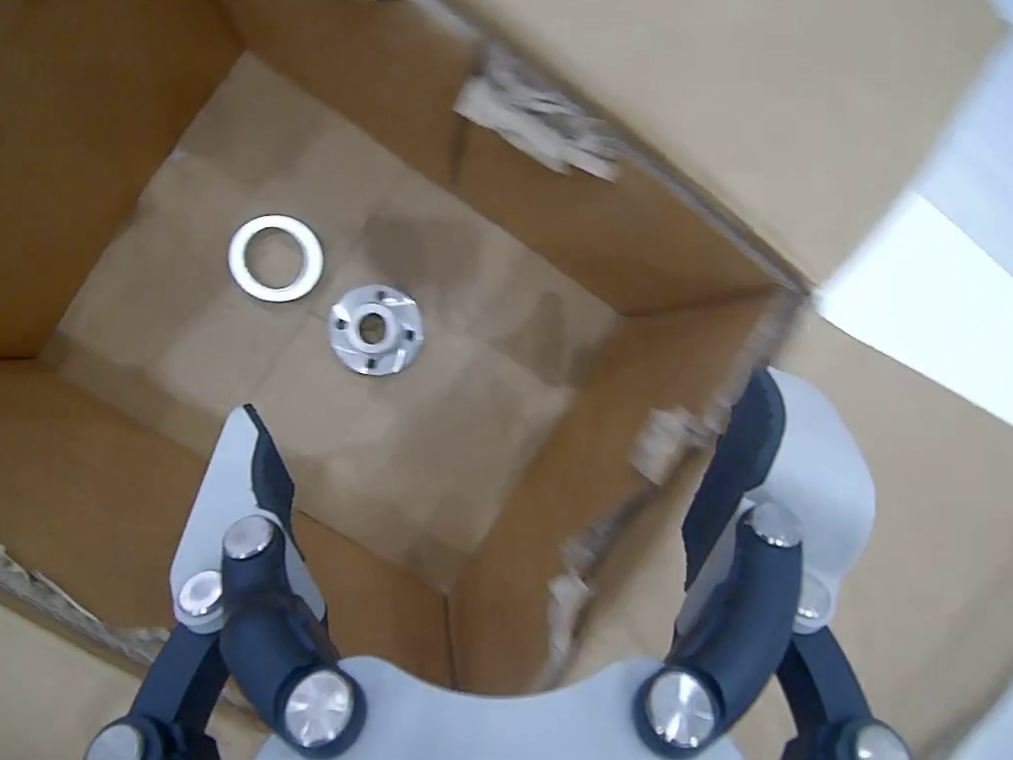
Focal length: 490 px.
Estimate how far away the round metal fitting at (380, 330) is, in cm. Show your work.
True span ≈ 5.5 cm
Opposite edges: (330, 330), (422, 330)
Span in the image = 422 - 330 = 92 px
Depth = focal length · true span / span in the image = 490 · 5.5 / 92 = 29.3 cm
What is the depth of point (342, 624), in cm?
23.1
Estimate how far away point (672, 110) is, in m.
0.16
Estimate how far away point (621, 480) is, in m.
0.22
